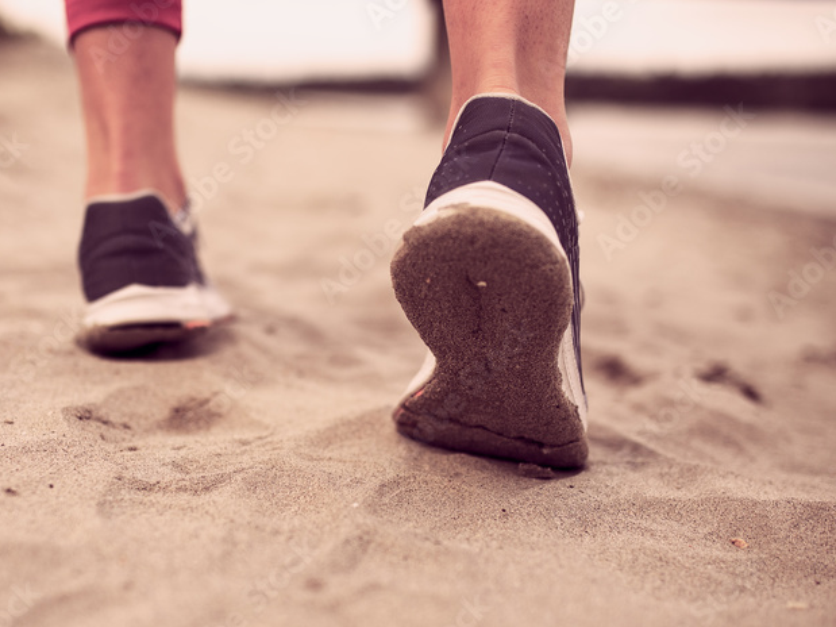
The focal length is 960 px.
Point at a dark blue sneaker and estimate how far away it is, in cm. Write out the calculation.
Position in the image: (496, 292)
Edge pixels: (493, 95), (499, 457)
Apparent size = √((499 - 493)² + (457 - 95)²) = 362 px
True size ≈ 17.5 cm
Distance from the camera = focal length × true size / apparent size = 960 × 17.5 / 362 = 46.4 cm
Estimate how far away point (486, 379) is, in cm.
49.4
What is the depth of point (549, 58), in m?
0.49
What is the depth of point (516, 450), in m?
0.53
